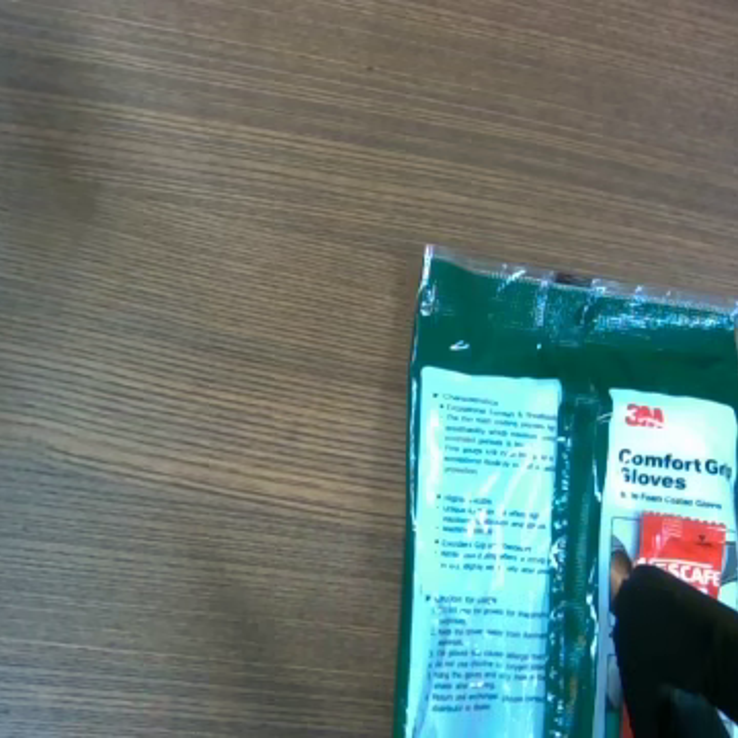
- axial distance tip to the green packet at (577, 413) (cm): 14
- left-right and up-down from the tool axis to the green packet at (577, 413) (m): right: 0.11, down: 0.05
